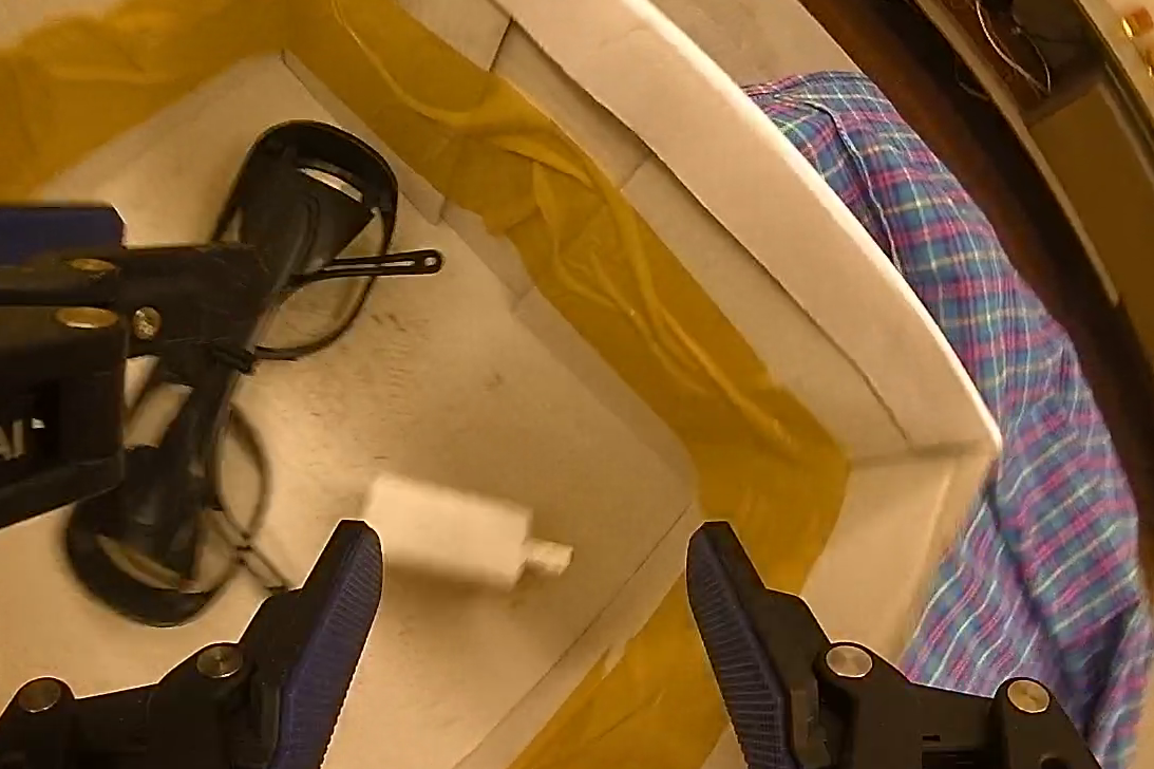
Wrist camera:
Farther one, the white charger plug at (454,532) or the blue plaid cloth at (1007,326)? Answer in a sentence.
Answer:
Given the white charger plug at (454,532) and the blue plaid cloth at (1007,326), the farther one from the lens is the blue plaid cloth.
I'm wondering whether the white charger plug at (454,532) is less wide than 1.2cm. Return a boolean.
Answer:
false
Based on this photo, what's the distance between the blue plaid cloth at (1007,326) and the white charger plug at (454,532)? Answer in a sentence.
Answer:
From the blue plaid cloth at (1007,326) to the white charger plug at (454,532) it is 28.8cm.
